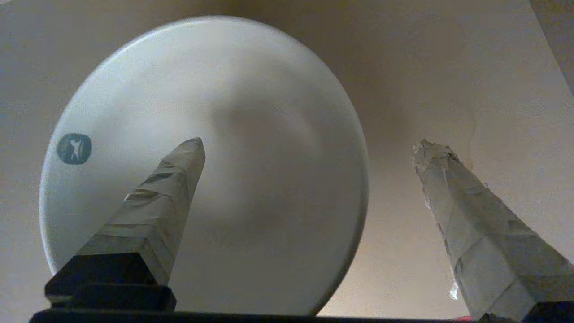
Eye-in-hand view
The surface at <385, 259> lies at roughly 0.160 metres from the camera.
